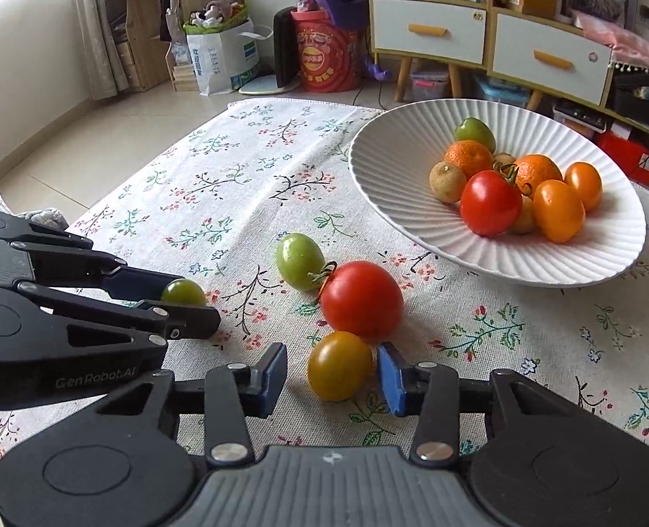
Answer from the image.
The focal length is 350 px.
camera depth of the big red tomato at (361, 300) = 15cm
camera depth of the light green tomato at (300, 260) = 18cm
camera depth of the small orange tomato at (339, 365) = 14cm
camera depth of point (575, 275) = 13cm
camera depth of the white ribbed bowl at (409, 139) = 24cm
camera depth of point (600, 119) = 73cm
